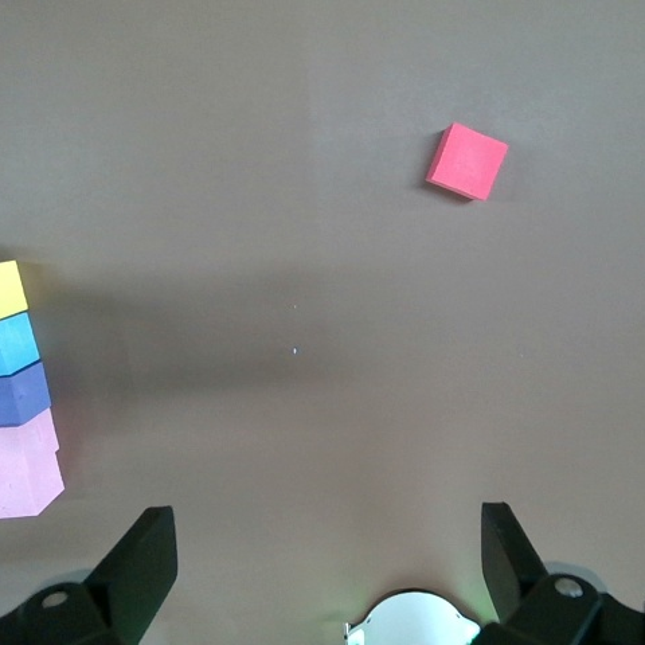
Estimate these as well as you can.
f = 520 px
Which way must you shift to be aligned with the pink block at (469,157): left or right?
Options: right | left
right
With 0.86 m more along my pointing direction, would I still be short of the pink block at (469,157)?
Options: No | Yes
No
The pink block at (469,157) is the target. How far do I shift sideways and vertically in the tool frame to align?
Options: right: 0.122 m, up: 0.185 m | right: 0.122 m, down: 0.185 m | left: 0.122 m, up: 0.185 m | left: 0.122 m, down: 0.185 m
right: 0.122 m, up: 0.185 m
